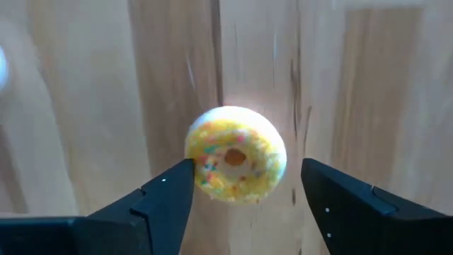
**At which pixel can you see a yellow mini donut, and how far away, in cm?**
(x=236, y=163), 11.3 cm

